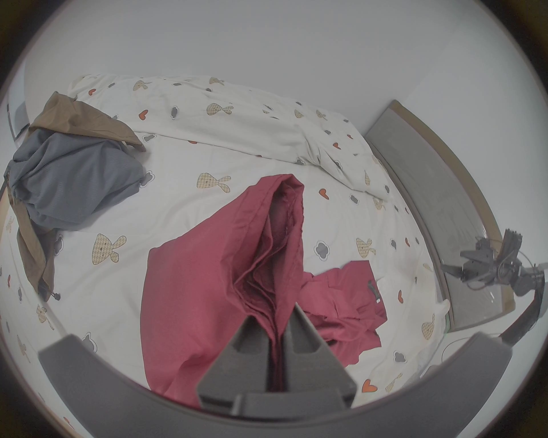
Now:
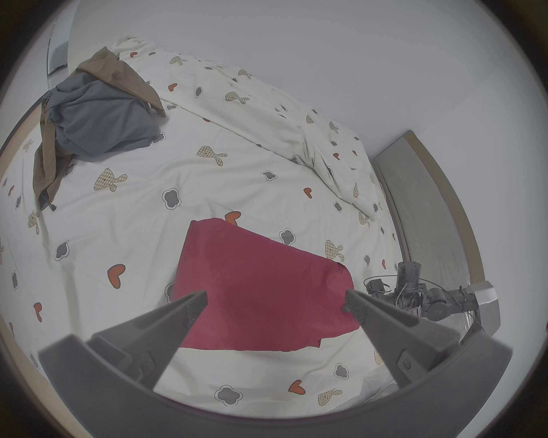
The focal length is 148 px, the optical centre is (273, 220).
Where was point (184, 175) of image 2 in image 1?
[192, 217]
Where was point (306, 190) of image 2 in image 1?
[321, 192]
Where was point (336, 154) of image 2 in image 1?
[335, 144]
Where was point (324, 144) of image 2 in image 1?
[322, 136]
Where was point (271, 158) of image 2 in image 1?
[276, 167]
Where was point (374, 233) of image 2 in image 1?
[391, 214]
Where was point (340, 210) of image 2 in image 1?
[357, 203]
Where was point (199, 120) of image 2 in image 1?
[185, 144]
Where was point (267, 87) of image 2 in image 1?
[244, 90]
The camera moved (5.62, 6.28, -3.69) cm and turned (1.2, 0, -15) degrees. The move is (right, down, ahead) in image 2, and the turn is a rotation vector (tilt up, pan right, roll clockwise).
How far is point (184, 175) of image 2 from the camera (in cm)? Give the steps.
In image 1: (192, 217)
Lens distortion: too large to triangulate
Depth by eye ~ 30.8 cm
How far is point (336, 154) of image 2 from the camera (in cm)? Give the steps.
In image 1: (335, 144)
Lens distortion: too large to triangulate
Depth by eye ~ 60.8 cm
